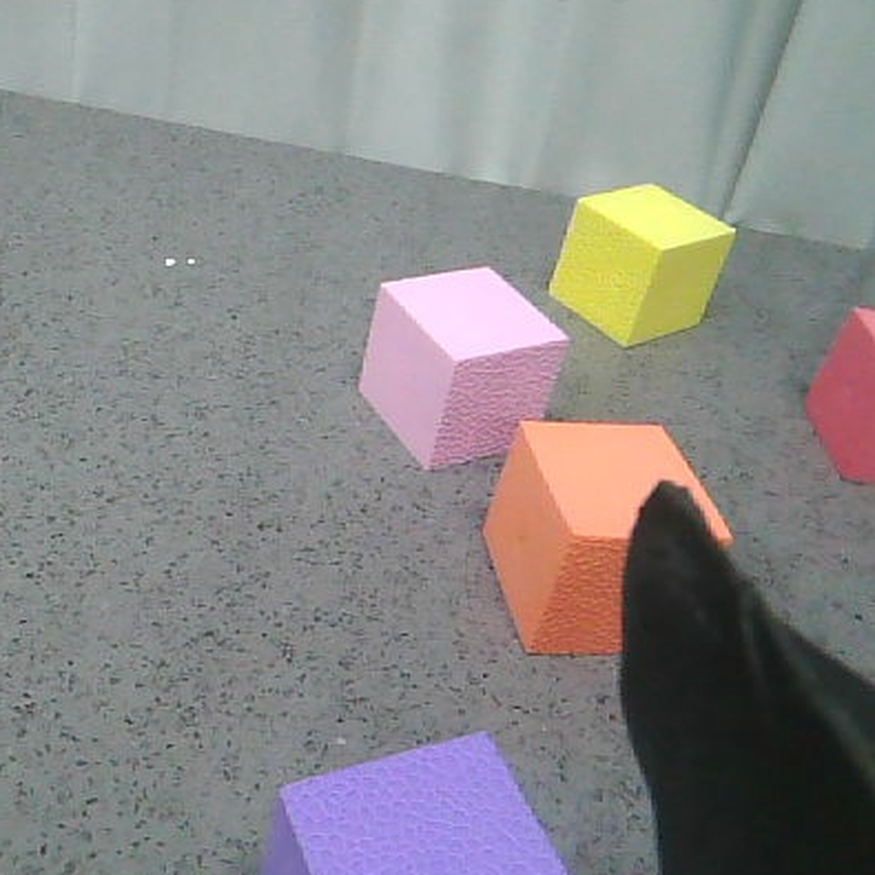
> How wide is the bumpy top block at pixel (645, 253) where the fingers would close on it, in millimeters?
Maybe 84 millimeters.
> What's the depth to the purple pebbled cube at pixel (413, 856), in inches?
Roughly 10.1 inches from the viewpoint.
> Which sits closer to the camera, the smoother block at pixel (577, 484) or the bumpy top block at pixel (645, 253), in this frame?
The smoother block sits closer.
